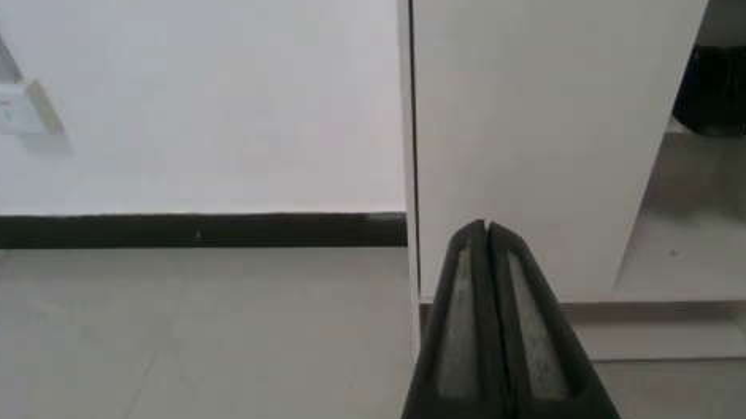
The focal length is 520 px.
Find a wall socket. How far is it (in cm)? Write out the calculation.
Location: (18, 110)
Opposite edges: (18, 83), (18, 134)
Span in the image = 134 - 83 = 51 px
Real span ≈ 6.9 cm
Distance from the camera = focal length · real span / span in the image = 520 · 6.9 / 51 = 70.4 cm
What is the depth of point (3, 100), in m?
0.665
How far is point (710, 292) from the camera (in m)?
0.631
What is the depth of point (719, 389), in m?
0.687
